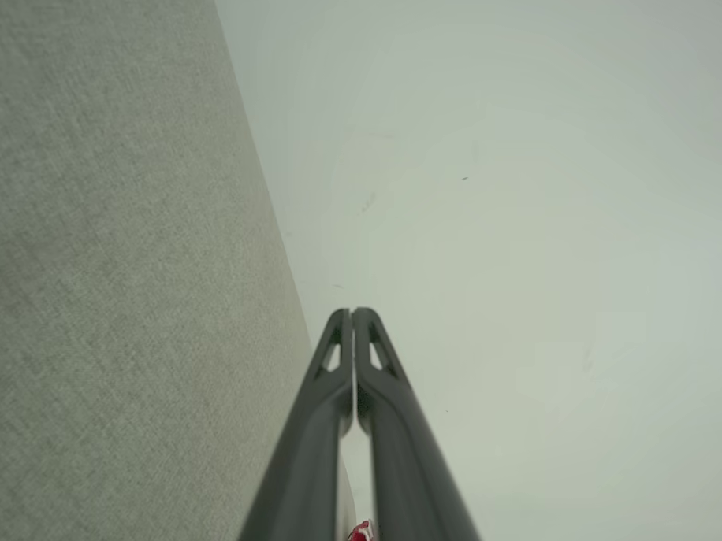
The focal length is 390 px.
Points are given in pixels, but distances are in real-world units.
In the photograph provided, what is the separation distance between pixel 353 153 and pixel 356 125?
0.04 meters

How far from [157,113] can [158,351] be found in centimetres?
11.8

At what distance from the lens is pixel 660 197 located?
575 mm

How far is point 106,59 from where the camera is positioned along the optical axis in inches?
6.08

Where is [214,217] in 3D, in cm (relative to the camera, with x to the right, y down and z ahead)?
(-9.1, -3.3, 23.4)

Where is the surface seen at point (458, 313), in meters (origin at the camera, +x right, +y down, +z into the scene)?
(0.184, 0.082, 0.749)

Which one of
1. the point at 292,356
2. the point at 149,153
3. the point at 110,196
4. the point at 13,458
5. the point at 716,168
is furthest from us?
the point at 716,168

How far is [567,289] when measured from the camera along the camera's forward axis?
2.266 ft

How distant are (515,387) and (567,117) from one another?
1.798ft

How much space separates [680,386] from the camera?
0.75 metres

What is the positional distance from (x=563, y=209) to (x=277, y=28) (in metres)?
0.50

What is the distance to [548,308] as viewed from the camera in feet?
2.35

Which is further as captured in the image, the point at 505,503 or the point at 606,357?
the point at 505,503

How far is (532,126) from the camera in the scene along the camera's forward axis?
55.6 cm

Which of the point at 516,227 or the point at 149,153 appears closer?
the point at 149,153

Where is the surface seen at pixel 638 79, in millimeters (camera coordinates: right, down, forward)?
(356, -247, 494)

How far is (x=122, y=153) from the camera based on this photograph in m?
0.16

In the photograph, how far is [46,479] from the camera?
117mm

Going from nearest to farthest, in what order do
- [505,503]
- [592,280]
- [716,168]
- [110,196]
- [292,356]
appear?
[110,196] → [292,356] → [716,168] → [592,280] → [505,503]

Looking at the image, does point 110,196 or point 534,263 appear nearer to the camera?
point 110,196

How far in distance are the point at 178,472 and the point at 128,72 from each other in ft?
0.62

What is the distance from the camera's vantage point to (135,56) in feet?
0.57

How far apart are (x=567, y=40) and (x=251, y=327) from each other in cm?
53.3
